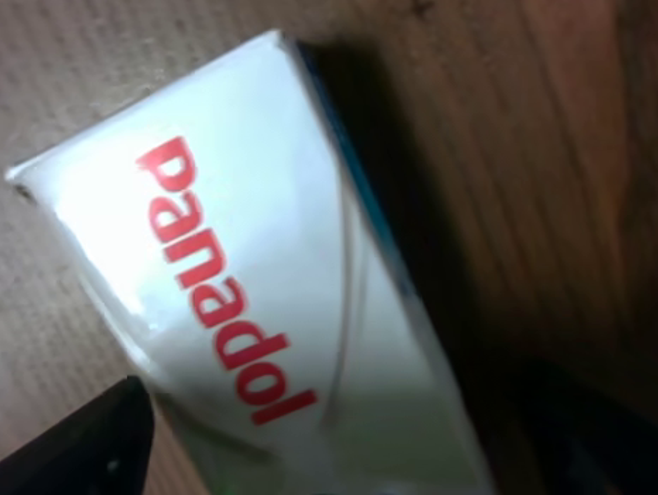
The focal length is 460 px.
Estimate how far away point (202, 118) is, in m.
0.068
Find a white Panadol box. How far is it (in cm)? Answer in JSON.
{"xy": [206, 200], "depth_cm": 7.0}
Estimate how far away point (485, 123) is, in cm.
8.5
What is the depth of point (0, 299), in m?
0.110
